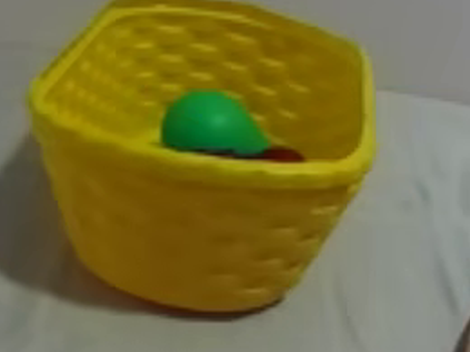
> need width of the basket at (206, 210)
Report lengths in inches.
about 6.8 in
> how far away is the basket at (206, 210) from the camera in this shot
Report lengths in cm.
about 32.9 cm
